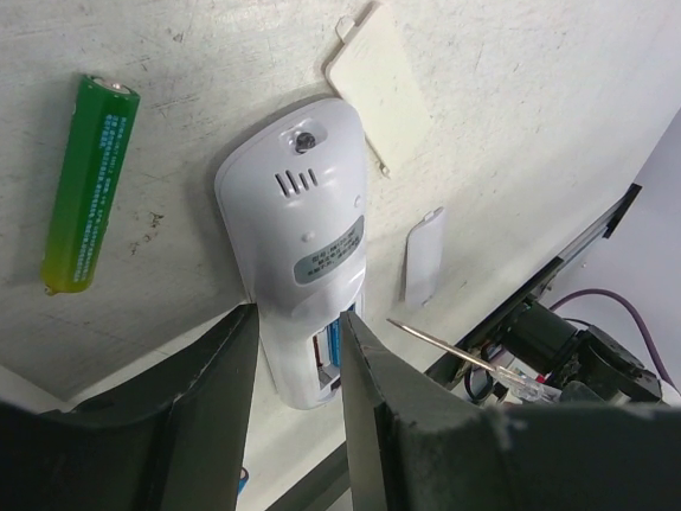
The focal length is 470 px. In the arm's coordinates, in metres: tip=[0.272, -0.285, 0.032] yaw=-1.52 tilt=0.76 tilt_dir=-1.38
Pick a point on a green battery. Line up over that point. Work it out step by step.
Green battery: pixel (105, 104)
Where the gripper would land: (293, 315)
Gap right in the image ~ -0.034 m
Gap up in the image ~ 0.081 m
Image right, in the arm's axes = (cos(yaw), sin(yaw)) = (cos(-1.52), sin(-1.52)) = (0.051, -0.999)
Image up, in the arm's axes = (-sin(yaw), cos(yaw)) = (0.999, 0.051)
Move = gap right * image right + gap up * image up = -0.034 * (0.051, -0.999) + 0.081 * (0.999, 0.051) = (0.079, 0.038) m
Goal = tip + move = (0.272, -0.285) + (0.079, 0.038) = (0.351, -0.247) m
Distance to move = sqrt(0.079**2 + 0.038**2) = 0.088 m
Already lined up (within 0.02 m)? 0.088 >= 0.02, so no
